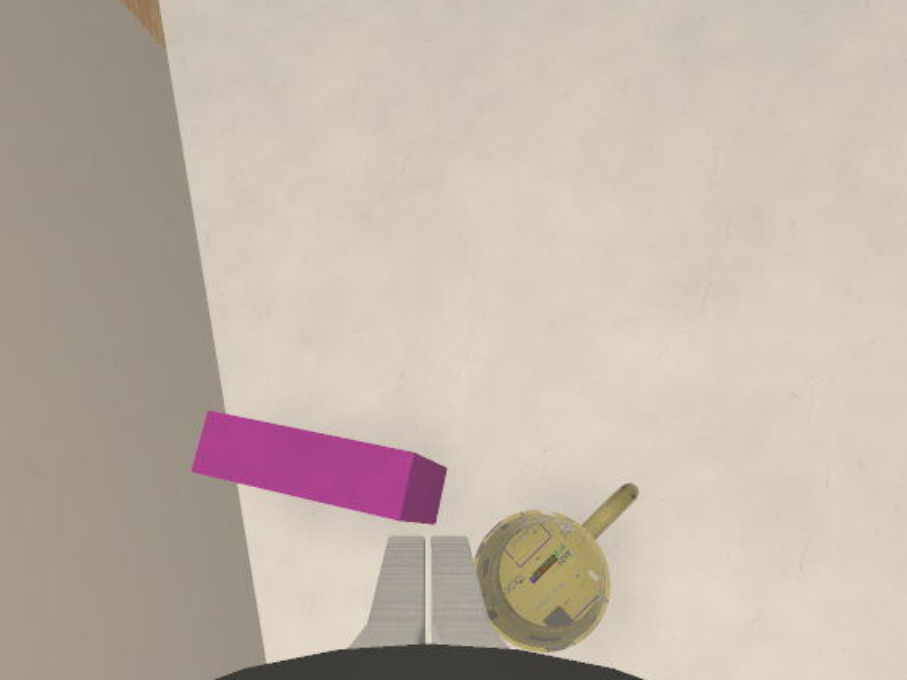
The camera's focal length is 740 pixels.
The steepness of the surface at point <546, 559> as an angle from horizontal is 0°.
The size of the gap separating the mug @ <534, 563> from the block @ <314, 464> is 42 mm.
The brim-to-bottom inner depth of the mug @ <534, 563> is 68 mm.
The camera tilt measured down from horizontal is 71°.
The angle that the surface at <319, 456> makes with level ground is 0°.
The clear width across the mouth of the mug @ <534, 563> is 66 mm.
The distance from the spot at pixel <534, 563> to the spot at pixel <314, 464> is 149 mm.
